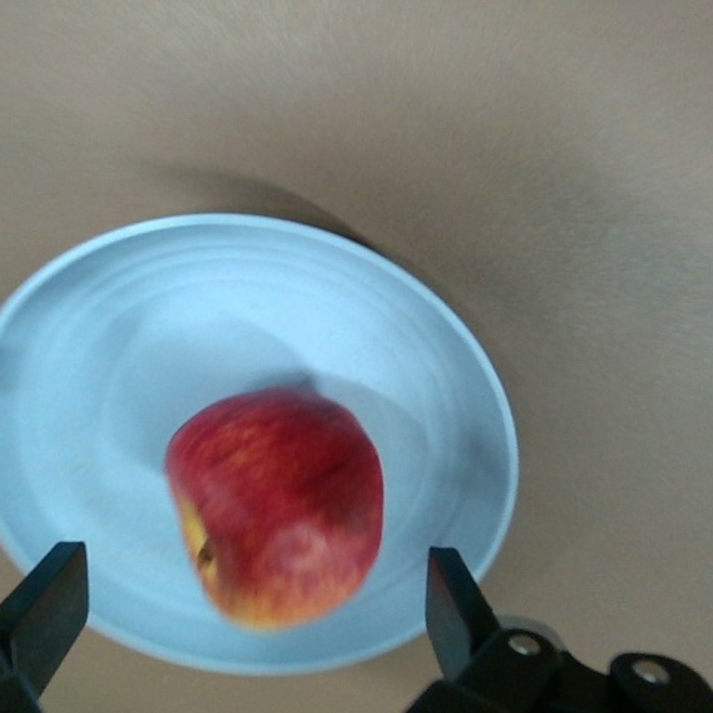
> Operator check: the light blue plate at x=162, y=318 left or right of TCP? Answer in a sentence.
I'm going with left.
> According to the camera on the gripper, do we move up or down to point at the light blue plate at x=162, y=318? Tell me briefly.
Up, in the image.
> which direction should the robot hand go, and how much, to face the apple at x=275, y=471 straight on
Answer in a sentence.
Move 0.5 centimetres right and 3.2 centimetres up.
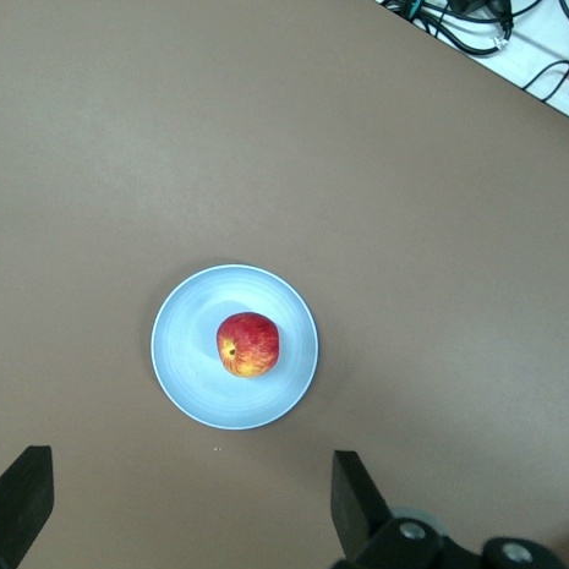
> Operator check: the light blue plate at x=223, y=400 left or right of TCP? Answer in a sentence.
I'm going with right.
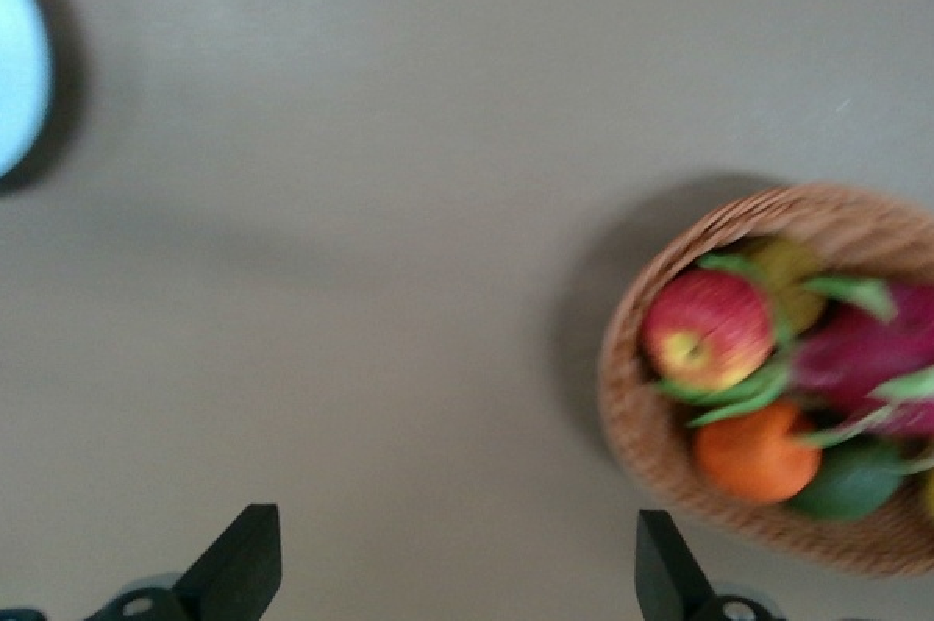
> Operator check: the red apple at x=708, y=325 left or right of TCP? Answer in a sentence.
I'm going with right.
